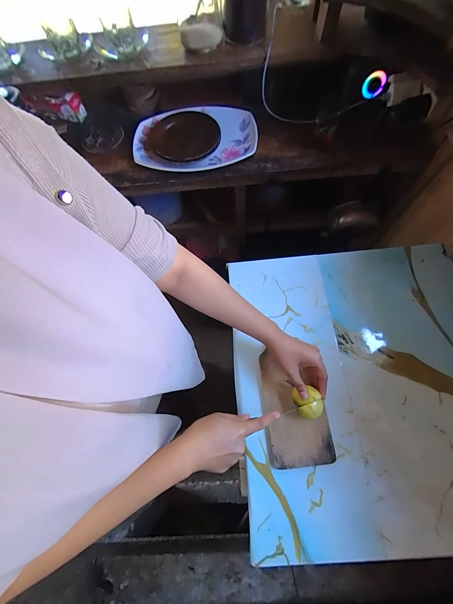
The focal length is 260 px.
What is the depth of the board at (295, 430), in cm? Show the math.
Opposite edges: (266, 349), (283, 469)
Physical size ≈ 23.1 cm
Size in the image = √((283 − 266)² + (469 − 349)²) = 121 px
Depth = focal length × physical size ÷ size in the image = 260 × 23.1 ÷ 121 = 49.6 cm
